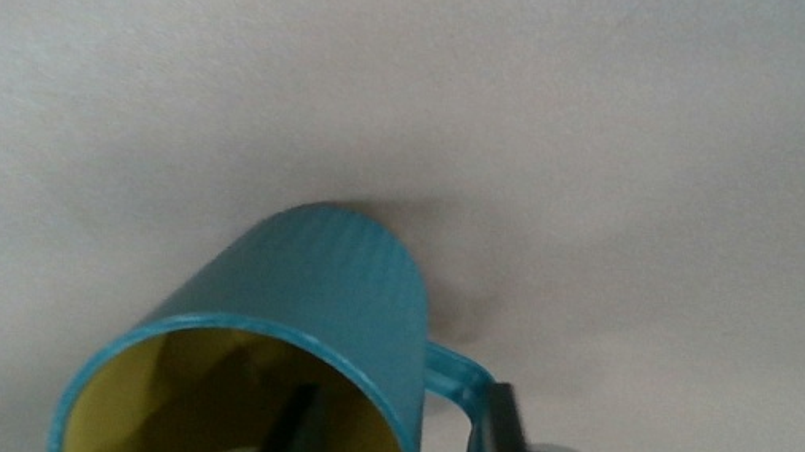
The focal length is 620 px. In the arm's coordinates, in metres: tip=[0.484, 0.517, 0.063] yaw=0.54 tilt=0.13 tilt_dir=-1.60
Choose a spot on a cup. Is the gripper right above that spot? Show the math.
Cup: pixel (304, 298)
Going straight down, the gripper lands at: (402, 414)
Offset right in the picture ~ -0.018 m
Offset up in the picture ~ 0.040 m
Picture right, in the arm's axes = (cos(yaw), sin(yaw)) = (cos(0.54), sin(0.54)) = (0.858, 0.514)
Picture up, in the arm's axes = (-sin(yaw), cos(yaw)) = (-0.514, 0.858)
Move = offset right * picture right + offset up * picture up = -0.018 * (0.858, 0.514) + 0.040 * (-0.514, 0.858) = (-0.036, 0.025) m
Goal = tip + move = (0.484, 0.517) + (-0.036, 0.025) = (0.448, 0.542) m
Distance to move = sqrt((-0.036)**2 + 0.025**2) = 0.044 m
Lined up (within 0.02 m)? 0.044 >= 0.02, so no
